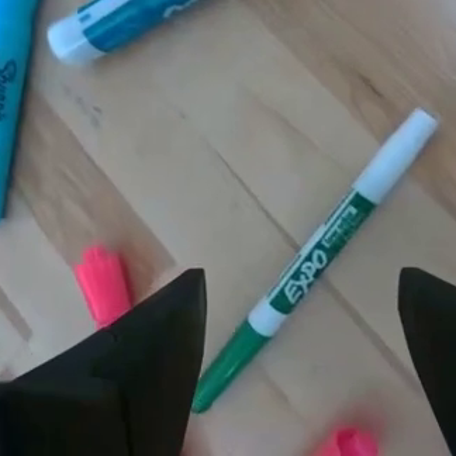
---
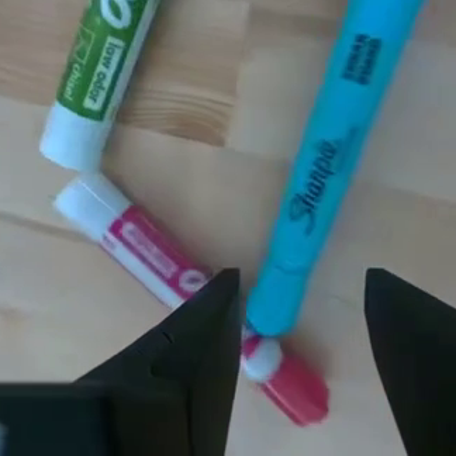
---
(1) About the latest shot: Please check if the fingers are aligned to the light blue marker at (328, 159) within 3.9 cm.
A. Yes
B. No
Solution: A
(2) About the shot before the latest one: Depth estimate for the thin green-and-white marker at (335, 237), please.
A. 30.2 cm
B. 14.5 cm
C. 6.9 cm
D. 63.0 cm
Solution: B
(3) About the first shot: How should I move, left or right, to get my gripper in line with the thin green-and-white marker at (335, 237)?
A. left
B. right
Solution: B
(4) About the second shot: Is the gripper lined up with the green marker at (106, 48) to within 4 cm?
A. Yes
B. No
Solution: B
